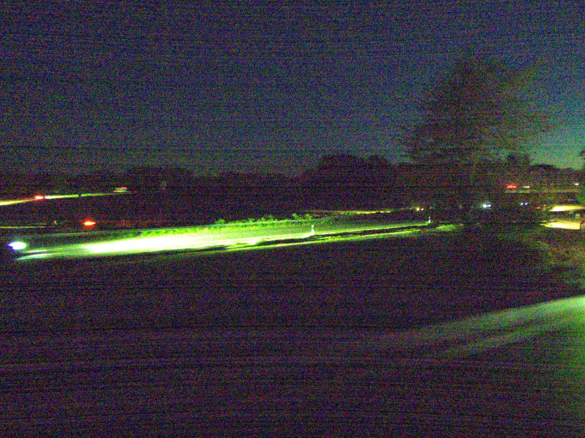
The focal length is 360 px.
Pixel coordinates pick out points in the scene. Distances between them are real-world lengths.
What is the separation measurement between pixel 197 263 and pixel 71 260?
10.3m

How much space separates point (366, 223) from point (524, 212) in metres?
41.3

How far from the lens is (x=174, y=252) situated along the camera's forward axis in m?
29.9

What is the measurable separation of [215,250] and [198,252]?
1716mm

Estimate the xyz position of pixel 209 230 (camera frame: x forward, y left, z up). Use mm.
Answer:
(44805, 10417, -1369)

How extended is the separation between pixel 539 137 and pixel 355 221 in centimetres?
4325

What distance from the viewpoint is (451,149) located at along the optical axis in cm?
2013

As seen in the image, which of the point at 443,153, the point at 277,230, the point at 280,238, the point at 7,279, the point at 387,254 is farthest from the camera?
the point at 277,230

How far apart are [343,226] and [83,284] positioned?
40099mm

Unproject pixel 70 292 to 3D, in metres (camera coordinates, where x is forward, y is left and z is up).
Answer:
(15.13, 9.47, -3.03)

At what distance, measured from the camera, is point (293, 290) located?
13.9 m

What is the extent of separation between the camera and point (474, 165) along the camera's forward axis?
67.0ft

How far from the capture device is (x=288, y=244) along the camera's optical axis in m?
34.6

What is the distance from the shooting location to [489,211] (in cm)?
1720

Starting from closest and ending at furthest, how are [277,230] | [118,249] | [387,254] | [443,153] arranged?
[443,153]
[387,254]
[118,249]
[277,230]

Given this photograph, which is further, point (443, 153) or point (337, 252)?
point (337, 252)

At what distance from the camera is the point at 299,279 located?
53.8 ft

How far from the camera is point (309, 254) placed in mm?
26191

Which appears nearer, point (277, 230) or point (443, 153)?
point (443, 153)

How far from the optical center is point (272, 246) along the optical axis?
105ft

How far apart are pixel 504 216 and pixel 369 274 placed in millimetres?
6662

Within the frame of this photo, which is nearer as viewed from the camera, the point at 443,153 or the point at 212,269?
the point at 212,269

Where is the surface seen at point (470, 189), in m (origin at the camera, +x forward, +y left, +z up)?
(20.61, -10.06, 1.62)
